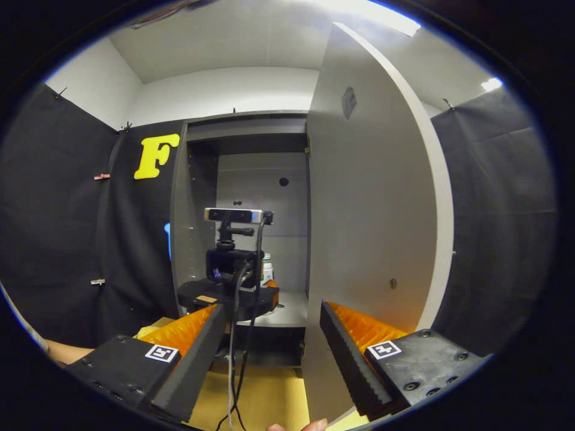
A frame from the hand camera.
[request] Give me the range from the camera to pixel (184, 206).
a. 145.3 cm b. 45.8 cm c. 258.7 cm d. 81.6 cm
[reply] b. 45.8 cm
[request] What's the front-to-back distance from pixel (398, 205) to pixel (184, 270), relative to the camera?
a. 16.8 cm b. 33.7 cm
[reply] b. 33.7 cm
[request] How much farther off is pixel (249, 170) than pixel (389, 258)?
a. 113.3 cm b. 60.9 cm c. 210.8 cm
[reply] b. 60.9 cm
[request] Q: distance between pixel (389, 258) and pixel (232, 127)?
a. 48.1 cm b. 98.7 cm
[reply] a. 48.1 cm
[request] What distance is there between pixel (398, 205) and pixel (184, 206)?
a. 76.9 cm b. 31.4 cm c. 120.3 cm d. 49.2 cm
[reply] d. 49.2 cm
[request] Report the point-to-point distance between pixel (249, 170) and pixel (419, 258).
a. 279.8 cm b. 141.2 cm c. 36.0 cm d. 71.3 cm
[reply] d. 71.3 cm
[request] distance from camera to pixel (232, 127)?
a. 9.6 cm b. 43.4 cm c. 4.5 cm d. 20.5 cm
[reply] b. 43.4 cm
[request] Find the depth of pixel (419, 258).
a. 5.7 cm b. 8.1 cm c. 4.0 cm
[reply] b. 8.1 cm
